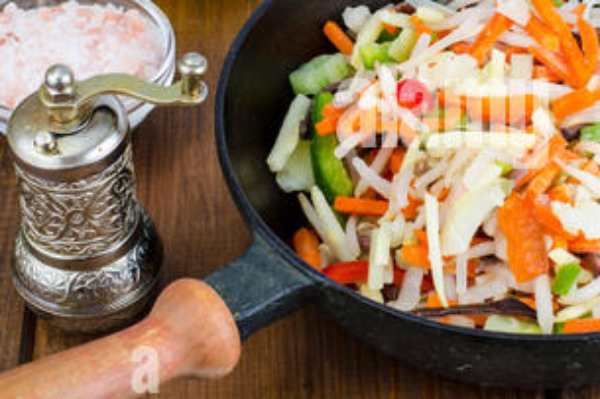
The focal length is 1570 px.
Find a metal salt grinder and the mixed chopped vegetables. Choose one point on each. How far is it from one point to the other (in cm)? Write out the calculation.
Metal salt grinder: pixel (87, 197), depth: about 56.7 cm
Mixed chopped vegetables: pixel (536, 160), depth: about 60.4 cm
Offset in the image plane: about 16.5 cm
Depth offset = 60.4 - 56.7 = 3.7 cm
Total distance = sqrt(offset in the image plane^2 + depth offset^2) = sqrt(16.5^2 + 3.7^2) = 16.9 cm
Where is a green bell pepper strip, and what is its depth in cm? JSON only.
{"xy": [327, 158], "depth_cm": 63.2}
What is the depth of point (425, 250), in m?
0.590
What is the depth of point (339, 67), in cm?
67.3
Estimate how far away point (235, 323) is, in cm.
52.9
